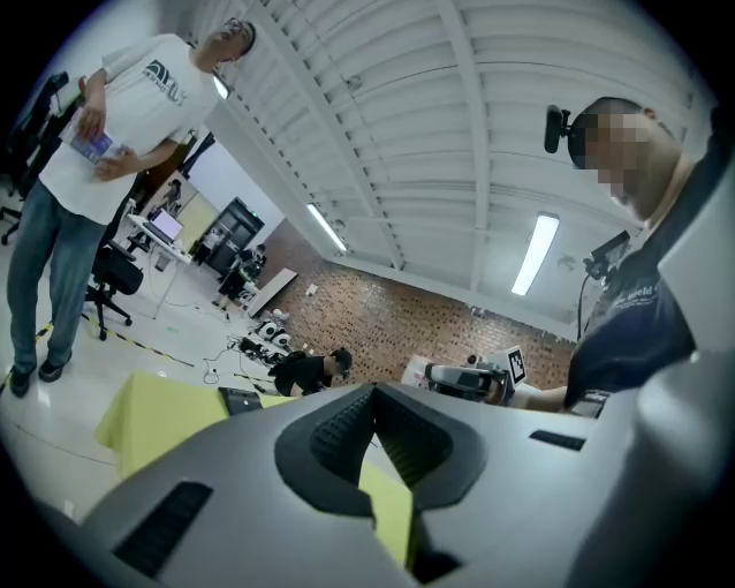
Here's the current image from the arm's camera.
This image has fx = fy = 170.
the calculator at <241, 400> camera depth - 387 millimeters
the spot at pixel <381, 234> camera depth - 2779 millimeters
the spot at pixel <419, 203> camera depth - 2057 millimeters
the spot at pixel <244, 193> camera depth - 5909 millimeters
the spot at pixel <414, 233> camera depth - 2612 millimeters
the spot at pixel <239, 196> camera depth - 5808 millimeters
